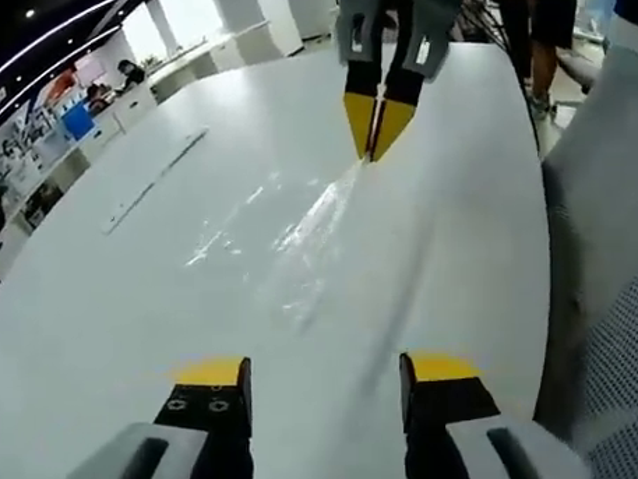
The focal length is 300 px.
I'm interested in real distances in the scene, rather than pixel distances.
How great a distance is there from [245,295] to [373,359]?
126 mm

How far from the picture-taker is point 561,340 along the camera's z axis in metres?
0.15

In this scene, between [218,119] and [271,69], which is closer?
[218,119]

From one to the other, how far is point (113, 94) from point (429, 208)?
468.6 centimetres

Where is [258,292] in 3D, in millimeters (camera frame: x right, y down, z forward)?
(-52, 46, 251)

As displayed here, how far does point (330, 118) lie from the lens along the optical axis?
42.6 cm

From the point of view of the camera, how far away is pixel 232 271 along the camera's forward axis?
0.28 metres

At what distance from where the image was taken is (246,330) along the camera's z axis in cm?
22.9

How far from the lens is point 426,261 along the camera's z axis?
0.727 ft

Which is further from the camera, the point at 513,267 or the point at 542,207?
the point at 542,207

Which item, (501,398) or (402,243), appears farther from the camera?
(402,243)

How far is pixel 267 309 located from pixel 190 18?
19.705 feet

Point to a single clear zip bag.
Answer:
[307,233]

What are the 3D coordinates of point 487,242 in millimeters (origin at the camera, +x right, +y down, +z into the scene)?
(138, 4, 213)

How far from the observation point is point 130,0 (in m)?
3.69

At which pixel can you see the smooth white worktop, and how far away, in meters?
(147, 303), 0.281 meters

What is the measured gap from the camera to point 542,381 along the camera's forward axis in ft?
0.45

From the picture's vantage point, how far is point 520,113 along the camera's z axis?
0.31 metres

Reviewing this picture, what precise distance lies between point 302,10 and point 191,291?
5.29 metres
